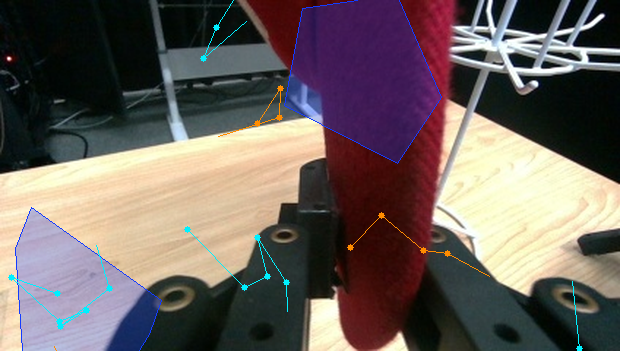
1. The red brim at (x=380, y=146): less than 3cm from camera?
No
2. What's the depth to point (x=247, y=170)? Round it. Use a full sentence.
The distance from the camera to point (x=247, y=170) is 42cm.
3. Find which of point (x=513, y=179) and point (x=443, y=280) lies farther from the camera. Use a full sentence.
Out of point (x=513, y=179) and point (x=443, y=280), the one further from the camera is point (x=513, y=179).
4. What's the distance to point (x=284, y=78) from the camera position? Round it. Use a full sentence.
Point (x=284, y=78) lies at roughly 211cm from the camera.
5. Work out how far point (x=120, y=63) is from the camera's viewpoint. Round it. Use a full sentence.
The depth of point (x=120, y=63) is 164cm.
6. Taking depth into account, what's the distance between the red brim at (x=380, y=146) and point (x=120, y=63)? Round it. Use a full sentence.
The estimated distance from point (x=120, y=63) to the red brim at (x=380, y=146) is 195cm.
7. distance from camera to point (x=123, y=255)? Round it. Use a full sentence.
Point (x=123, y=255) lies at roughly 30cm from the camera.
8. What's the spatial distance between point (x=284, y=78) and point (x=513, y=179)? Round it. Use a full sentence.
The actual distance between point (x=284, y=78) and point (x=513, y=179) is close to 184cm.
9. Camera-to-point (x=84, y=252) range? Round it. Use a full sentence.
The estimated depth of point (x=84, y=252) from the camera is 29cm.
